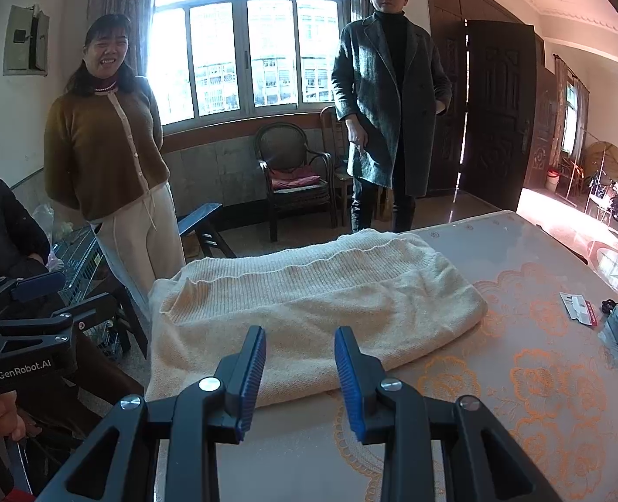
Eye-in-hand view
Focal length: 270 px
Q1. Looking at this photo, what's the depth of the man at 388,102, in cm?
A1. approx. 101.8 centimeters

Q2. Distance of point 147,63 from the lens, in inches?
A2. approx. 55.8 inches

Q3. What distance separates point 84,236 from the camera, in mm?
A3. approx. 1236 millimeters

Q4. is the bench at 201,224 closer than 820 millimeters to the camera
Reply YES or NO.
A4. NO

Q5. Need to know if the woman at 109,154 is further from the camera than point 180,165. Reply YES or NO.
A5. NO

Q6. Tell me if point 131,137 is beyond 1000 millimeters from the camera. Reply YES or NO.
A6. NO

